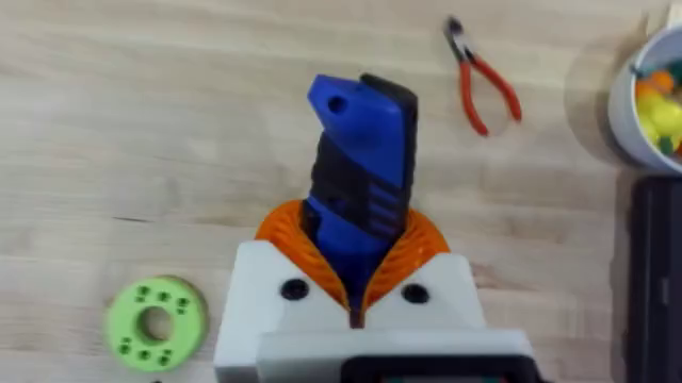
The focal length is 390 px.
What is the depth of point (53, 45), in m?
0.400
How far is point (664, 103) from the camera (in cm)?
38.9
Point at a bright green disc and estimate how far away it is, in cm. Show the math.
Pixel: (147, 354)
Edge pixels: (123, 290), (189, 356)
Size in pixels = √((189 - 123)² + (356 - 290)²) = 93 px
Actual size ≈ 9.0 cm
Depth = focal length · actual size / size in pixels = 390 · 9.0 / 93 = 37.7 cm
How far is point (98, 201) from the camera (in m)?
0.397
